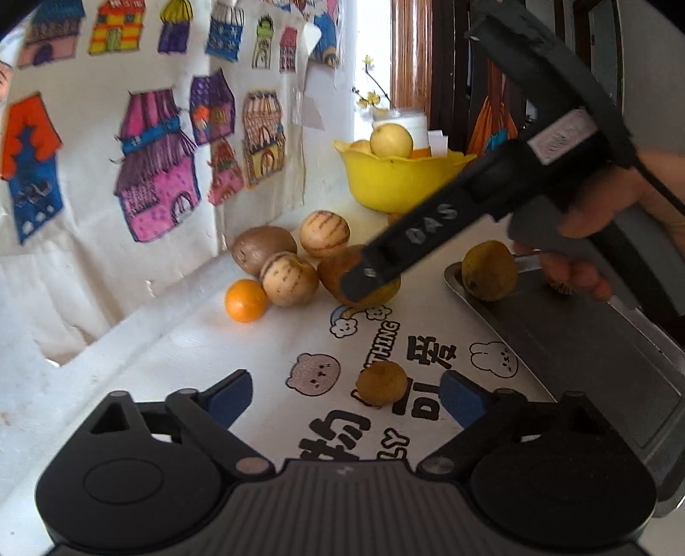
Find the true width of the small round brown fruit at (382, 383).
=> Roughly 3.0 centimeters
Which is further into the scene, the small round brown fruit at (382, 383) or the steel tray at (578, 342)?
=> The steel tray
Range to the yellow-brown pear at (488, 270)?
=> Roughly 24.5 centimeters
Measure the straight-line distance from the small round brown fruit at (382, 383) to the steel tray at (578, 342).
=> Roughly 18.9 centimeters
